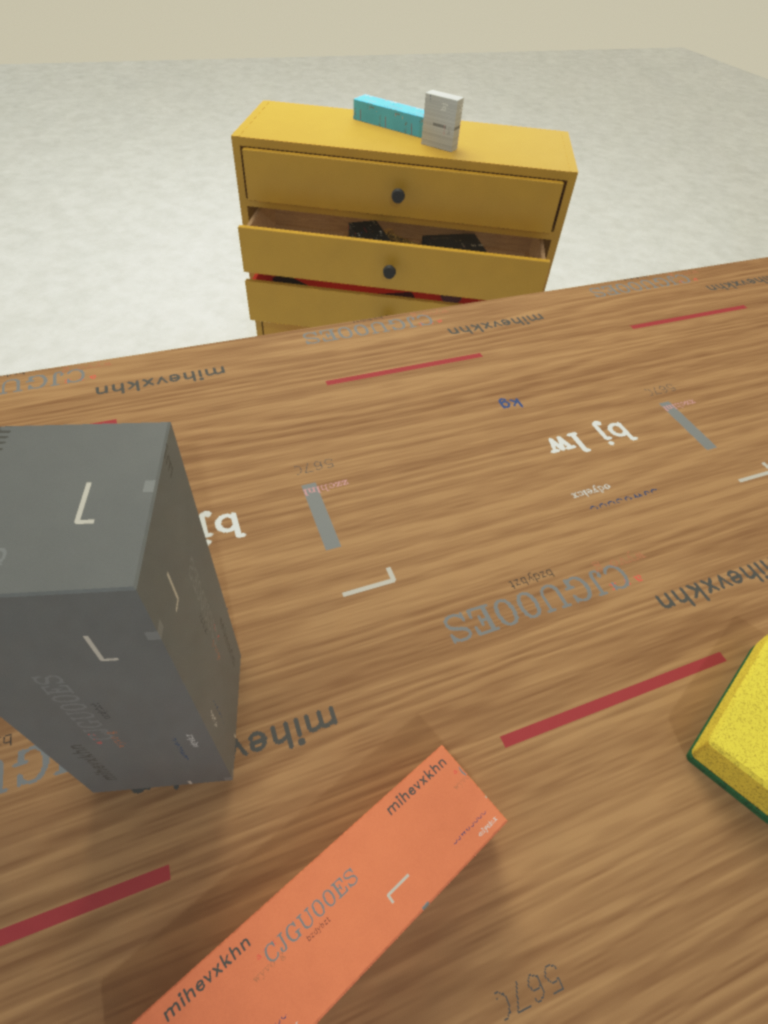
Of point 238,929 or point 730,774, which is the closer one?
point 238,929

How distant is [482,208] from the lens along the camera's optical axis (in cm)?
117.9

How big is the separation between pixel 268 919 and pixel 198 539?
0.163 metres

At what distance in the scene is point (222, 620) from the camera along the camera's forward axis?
29.8cm

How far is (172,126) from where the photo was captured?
289.1 cm

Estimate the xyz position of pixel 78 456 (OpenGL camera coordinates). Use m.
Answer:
(-0.105, 0.019, -0.197)

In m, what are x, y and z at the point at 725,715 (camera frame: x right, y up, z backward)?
(0.190, -0.113, -0.318)

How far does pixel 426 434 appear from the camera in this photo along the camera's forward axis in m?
0.498

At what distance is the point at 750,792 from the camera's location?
30.5 cm

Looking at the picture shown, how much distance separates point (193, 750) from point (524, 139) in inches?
54.39

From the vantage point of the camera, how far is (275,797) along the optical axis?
0.305 metres

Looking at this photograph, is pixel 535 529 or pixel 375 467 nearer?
pixel 535 529

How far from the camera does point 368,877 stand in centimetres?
25.3

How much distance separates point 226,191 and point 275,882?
8.853 ft

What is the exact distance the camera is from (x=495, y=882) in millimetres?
285

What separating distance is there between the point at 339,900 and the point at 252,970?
4.1cm
